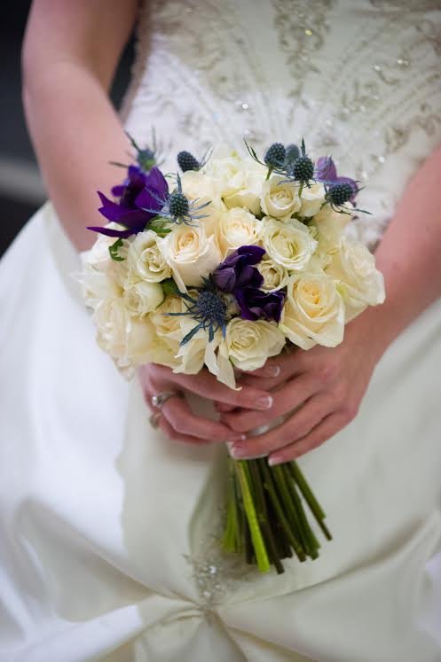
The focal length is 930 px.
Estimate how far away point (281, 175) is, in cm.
76.8
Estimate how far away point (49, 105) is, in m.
1.07
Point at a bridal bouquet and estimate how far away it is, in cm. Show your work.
Position in the image: (234, 296)
Endpoints: (209, 158), (280, 569)
Span in the image = √((280 − 209)² + (569 − 158)²) = 417 px
Physical span ≈ 35.0 cm
Depth = focal length × physical span ÷ span in the image = 930 × 35.0 ÷ 417 = 78.1 cm
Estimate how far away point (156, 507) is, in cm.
91.1
